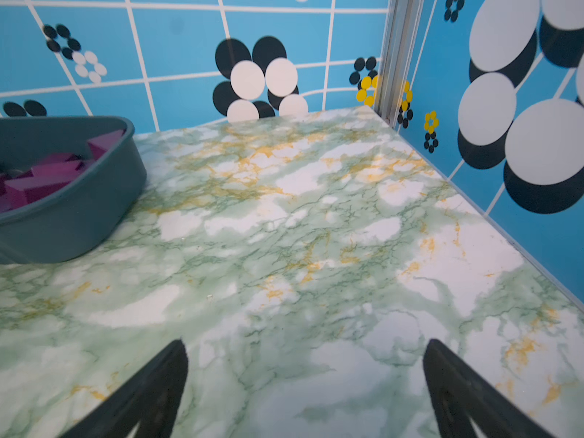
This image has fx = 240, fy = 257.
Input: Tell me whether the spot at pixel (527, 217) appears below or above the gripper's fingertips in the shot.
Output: above
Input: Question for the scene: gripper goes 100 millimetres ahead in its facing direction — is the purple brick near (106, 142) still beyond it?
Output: yes
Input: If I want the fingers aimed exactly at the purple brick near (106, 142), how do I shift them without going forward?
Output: 201 millimetres to the left and 37 millimetres up
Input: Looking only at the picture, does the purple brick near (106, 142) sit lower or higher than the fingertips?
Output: higher
